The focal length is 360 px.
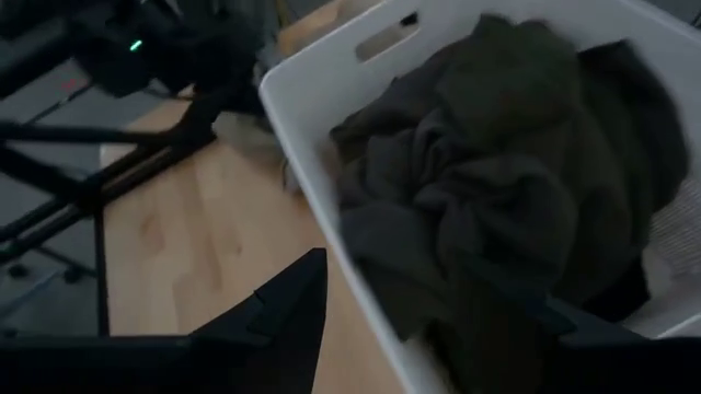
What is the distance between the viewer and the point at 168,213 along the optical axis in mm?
619

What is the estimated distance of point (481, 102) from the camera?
28.8 cm

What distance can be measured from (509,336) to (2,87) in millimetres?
1094

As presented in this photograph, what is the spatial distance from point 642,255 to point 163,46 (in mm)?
565

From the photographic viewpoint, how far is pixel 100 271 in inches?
23.93

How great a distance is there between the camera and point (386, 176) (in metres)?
0.302

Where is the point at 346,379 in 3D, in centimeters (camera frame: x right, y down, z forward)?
(-0.9, 21.4, 42.3)

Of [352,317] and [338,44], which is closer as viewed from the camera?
[338,44]

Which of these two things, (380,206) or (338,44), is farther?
(338,44)

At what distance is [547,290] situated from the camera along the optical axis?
263mm

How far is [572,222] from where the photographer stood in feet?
0.789

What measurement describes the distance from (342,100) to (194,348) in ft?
1.310

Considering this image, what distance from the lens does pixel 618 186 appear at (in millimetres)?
266

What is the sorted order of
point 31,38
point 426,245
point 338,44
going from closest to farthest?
1. point 426,245
2. point 338,44
3. point 31,38

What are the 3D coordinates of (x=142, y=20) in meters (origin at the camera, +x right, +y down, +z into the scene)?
(-0.227, -0.192, 0.377)

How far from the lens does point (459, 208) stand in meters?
0.257

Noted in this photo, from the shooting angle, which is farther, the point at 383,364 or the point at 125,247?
the point at 125,247

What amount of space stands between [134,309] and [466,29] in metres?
0.621

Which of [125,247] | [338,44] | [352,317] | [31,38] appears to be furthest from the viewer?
[31,38]

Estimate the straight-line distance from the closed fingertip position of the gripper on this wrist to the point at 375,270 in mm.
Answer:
143

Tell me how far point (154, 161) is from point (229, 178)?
0.174 metres

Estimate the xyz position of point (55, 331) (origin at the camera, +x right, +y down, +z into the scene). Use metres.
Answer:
(-1.293, 0.568, 1.523)

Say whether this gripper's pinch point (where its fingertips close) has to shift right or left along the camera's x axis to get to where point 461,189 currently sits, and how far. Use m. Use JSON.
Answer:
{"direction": "right", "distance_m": 0.071}

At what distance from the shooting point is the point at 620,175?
10.65 inches

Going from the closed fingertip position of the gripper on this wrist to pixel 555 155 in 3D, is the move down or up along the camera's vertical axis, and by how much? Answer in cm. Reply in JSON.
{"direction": "up", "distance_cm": 5.1}

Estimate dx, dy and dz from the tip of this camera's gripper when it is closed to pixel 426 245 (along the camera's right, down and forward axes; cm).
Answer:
(4.1, 1.4, 14.4)

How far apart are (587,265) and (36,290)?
7.008 feet
